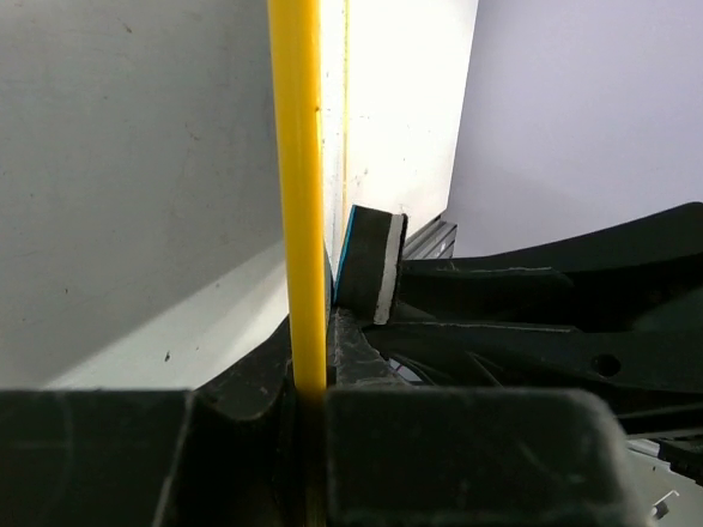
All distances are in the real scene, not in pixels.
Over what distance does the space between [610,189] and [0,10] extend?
28.96 inches

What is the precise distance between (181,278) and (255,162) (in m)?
0.081

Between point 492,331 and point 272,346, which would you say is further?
point 492,331

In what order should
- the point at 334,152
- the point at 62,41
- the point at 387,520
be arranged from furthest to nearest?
the point at 334,152, the point at 62,41, the point at 387,520

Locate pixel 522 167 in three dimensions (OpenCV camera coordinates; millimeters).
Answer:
(265, -150, 732)

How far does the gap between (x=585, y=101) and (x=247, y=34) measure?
23.00 inches

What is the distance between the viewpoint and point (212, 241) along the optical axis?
257mm

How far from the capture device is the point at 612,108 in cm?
65.6

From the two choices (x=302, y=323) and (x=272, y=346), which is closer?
(x=302, y=323)

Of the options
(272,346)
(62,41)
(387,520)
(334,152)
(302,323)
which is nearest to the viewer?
(387,520)

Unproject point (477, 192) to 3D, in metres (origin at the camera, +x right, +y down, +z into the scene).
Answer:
(0.206, -0.117, 0.775)

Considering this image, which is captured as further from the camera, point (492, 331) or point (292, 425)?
point (492, 331)

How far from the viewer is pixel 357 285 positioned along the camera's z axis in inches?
6.02

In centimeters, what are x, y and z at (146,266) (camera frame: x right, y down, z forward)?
(-9.6, 0.1, 21.8)

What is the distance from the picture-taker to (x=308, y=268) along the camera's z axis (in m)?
0.071

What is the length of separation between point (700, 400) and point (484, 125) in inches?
25.58

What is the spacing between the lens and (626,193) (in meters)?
0.682

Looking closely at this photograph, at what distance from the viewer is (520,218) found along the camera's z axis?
76.1 cm

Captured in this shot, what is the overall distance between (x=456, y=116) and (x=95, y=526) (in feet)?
2.281

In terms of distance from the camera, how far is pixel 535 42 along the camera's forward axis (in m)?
0.666

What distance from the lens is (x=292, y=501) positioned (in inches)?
3.28

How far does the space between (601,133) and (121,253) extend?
679 mm

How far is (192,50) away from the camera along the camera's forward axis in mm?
212
